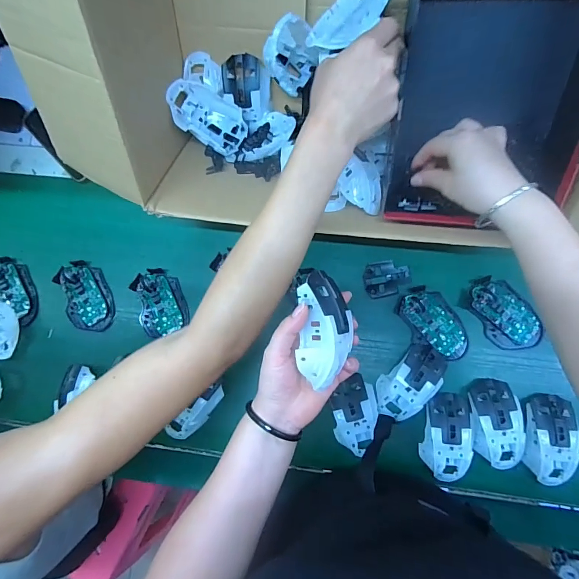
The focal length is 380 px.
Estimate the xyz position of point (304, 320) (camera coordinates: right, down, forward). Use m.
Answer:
(0.014, 0.028, 0.349)

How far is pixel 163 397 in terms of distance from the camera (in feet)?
1.153

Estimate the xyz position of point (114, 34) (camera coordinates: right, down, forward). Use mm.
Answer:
(-178, -260, 383)

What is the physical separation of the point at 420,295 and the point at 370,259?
8.9cm

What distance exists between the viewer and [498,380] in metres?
0.524

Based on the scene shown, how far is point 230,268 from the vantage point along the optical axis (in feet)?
1.170

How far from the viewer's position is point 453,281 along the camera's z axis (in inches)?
21.68

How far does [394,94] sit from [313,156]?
0.326 ft

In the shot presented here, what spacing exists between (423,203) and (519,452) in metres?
0.361

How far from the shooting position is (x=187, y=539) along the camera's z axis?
1.089 ft

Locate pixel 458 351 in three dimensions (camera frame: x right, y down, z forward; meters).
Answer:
(0.240, 0.089, 0.534)

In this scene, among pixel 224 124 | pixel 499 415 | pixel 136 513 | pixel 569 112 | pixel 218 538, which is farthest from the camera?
pixel 136 513

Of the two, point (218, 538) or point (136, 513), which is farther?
point (136, 513)

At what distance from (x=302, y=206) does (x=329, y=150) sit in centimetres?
5.7

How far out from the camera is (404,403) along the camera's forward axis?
51.2 centimetres

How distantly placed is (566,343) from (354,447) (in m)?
0.299

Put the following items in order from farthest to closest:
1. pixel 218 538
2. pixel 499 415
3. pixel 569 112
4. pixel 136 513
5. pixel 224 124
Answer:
pixel 136 513, pixel 224 124, pixel 499 415, pixel 569 112, pixel 218 538

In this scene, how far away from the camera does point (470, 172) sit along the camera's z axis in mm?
363

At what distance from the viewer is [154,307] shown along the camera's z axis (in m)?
0.582

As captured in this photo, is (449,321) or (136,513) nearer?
(449,321)

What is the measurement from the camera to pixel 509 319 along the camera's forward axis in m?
0.533

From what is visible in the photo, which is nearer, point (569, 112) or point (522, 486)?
point (569, 112)

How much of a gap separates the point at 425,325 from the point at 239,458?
1.073 ft
